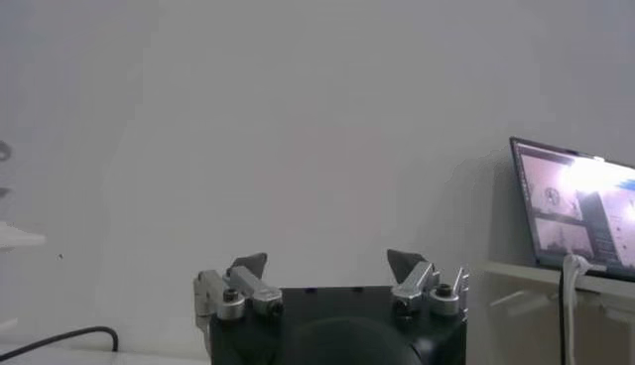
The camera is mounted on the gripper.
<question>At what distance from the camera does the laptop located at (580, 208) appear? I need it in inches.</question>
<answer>Approximately 25.4in.</answer>
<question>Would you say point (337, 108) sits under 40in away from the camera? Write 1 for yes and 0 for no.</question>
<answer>1</answer>
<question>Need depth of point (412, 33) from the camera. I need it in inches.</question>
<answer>It's about 27.4in away.</answer>
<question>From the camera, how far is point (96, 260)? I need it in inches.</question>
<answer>20.6in or so.</answer>
